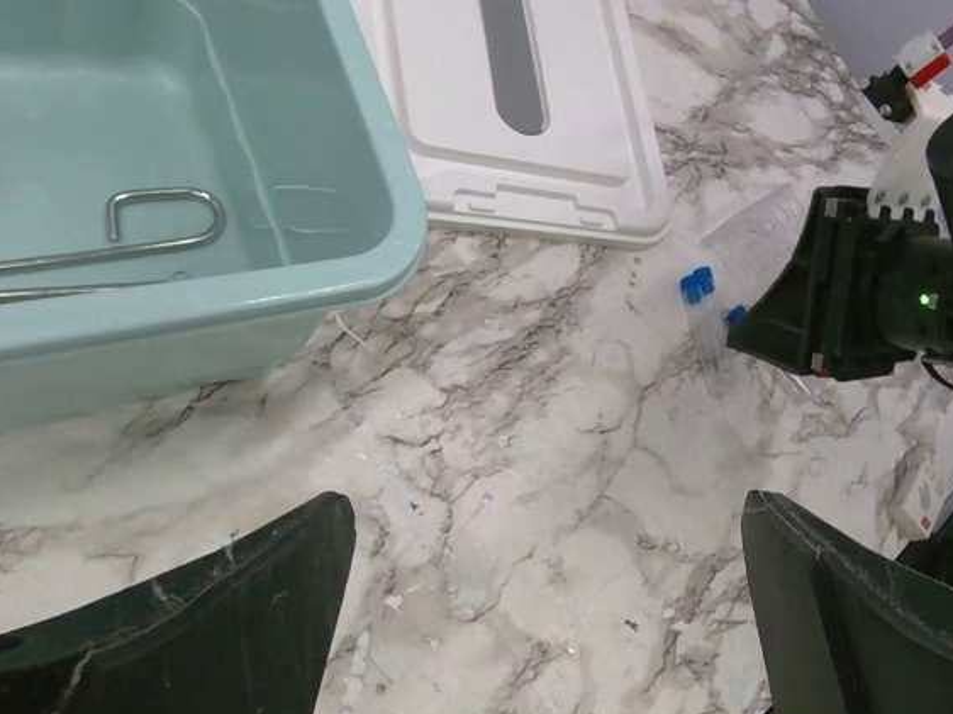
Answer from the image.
With the white lid at <567, 182> as the goal, is the required motion of the teal bin at <92, 100> to the left or to the right in the image?
Answer: right
Looking at this image, if the gripper moves 80 cm forward, will the fingertips travel beyond the white lid at <567, 182>?
Answer: yes
Will the fingertips stop short of the teal bin at <92, 100> if the gripper is pushed forward 52 cm?
Answer: no
